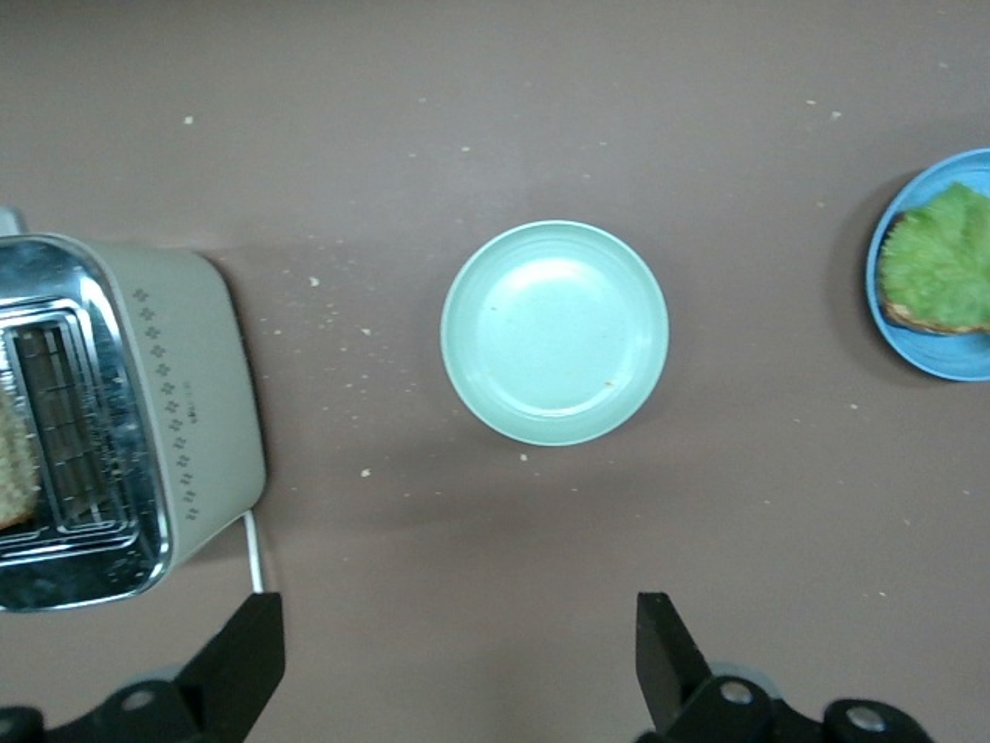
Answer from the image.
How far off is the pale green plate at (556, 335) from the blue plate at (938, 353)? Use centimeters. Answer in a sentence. The real-world distance between the blue plate at (938, 353) and the pale green plate at (556, 335) is approximately 34.6cm.
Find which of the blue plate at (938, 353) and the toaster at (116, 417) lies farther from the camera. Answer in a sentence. Measured from the camera, the farther of the blue plate at (938, 353) and the toaster at (116, 417) is the blue plate.
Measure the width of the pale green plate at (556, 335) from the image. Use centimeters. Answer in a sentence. The breadth of the pale green plate at (556, 335) is about 20.2cm.
